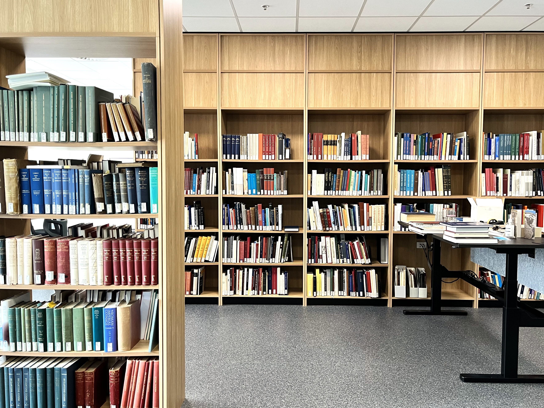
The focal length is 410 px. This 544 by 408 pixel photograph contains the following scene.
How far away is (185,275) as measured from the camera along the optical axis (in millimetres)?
4562

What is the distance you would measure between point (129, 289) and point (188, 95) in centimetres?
281

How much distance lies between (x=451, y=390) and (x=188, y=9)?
3713 millimetres

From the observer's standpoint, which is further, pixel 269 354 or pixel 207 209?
pixel 207 209

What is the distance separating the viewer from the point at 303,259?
4392 millimetres

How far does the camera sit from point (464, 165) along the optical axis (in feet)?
15.1

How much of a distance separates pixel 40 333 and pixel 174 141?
1.20m

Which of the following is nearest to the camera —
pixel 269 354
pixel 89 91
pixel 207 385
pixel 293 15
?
pixel 89 91

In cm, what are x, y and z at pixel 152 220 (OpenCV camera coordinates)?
(-135, 19, 467)

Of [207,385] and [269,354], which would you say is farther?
[269,354]

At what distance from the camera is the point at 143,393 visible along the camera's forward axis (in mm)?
2174

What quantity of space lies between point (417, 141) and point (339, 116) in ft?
2.98

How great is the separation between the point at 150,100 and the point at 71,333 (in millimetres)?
1258

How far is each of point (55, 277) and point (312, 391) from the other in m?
1.68

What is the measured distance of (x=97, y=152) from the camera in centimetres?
301

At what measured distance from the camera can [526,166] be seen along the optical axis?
4554mm

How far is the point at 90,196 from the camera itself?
6.96 feet

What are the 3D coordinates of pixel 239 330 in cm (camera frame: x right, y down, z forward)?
(-29, 115, 373)

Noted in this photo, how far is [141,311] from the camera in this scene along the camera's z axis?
2263 mm

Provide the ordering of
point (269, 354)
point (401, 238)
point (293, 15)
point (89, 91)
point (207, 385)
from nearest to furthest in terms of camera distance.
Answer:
1. point (89, 91)
2. point (207, 385)
3. point (269, 354)
4. point (293, 15)
5. point (401, 238)

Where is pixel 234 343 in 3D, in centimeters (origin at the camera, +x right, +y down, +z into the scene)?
(-32, 117, 345)

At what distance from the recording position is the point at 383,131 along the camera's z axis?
4629mm

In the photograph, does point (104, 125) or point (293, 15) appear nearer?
point (104, 125)
